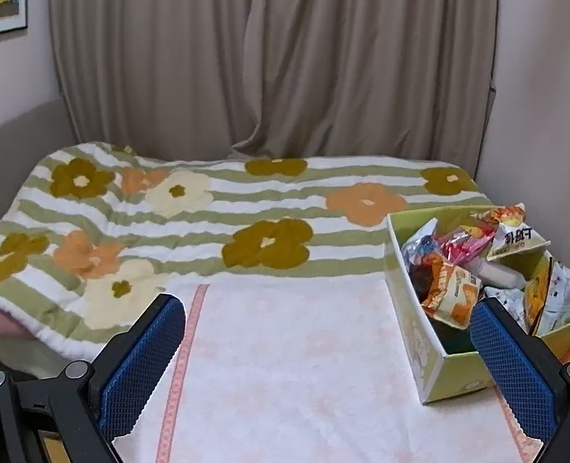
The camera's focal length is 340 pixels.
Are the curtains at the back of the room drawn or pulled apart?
The curtains are drawn closed.
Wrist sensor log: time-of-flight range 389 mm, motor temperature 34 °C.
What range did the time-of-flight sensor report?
389 mm
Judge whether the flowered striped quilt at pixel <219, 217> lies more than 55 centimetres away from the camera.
Yes
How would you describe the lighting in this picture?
The scene is lit by soft, fairly even indoor light without harsh shadows.
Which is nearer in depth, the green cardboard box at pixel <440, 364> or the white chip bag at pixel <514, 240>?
The green cardboard box
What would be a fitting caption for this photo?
A robot gripper faces a box of packaged items on a white cloth, with a floral bedspread behind it.
